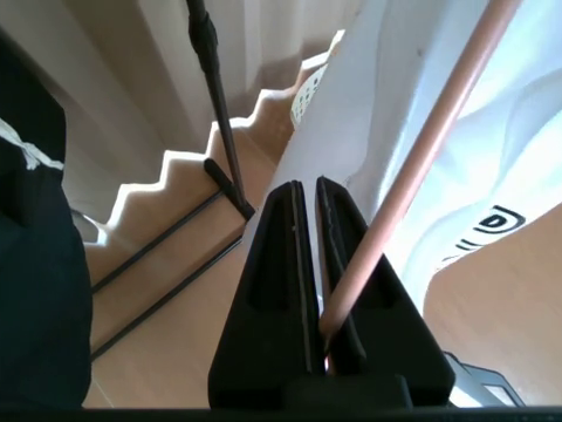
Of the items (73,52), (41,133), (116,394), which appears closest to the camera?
(41,133)

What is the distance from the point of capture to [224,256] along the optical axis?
121.8 centimetres

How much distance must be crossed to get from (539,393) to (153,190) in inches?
53.38

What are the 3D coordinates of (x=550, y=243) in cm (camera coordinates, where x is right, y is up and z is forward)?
(89.6, -10.7, 125.6)

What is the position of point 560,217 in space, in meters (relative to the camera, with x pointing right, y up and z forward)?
(0.946, -0.022, 1.282)

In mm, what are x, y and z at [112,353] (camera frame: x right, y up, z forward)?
(-507, -430, 1143)

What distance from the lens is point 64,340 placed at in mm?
443

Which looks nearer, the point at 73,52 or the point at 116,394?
the point at 73,52

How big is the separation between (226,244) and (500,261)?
894 millimetres

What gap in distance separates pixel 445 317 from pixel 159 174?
3.396ft

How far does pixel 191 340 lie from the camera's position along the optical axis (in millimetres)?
1152

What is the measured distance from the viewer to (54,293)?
41.9cm

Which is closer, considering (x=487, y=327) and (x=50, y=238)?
(x=50, y=238)

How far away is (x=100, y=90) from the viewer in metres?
0.827

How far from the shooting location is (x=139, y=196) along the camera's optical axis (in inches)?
50.96

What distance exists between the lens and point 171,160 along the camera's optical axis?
50.32 inches

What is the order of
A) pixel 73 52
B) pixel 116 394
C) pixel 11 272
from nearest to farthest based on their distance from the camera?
1. pixel 11 272
2. pixel 73 52
3. pixel 116 394

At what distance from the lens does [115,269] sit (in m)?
1.212

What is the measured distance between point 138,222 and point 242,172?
385mm

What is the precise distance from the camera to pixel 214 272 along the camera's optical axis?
1.210 metres

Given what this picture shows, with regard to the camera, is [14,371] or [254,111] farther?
[254,111]

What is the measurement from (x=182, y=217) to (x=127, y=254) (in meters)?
0.212

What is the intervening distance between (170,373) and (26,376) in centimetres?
81.9
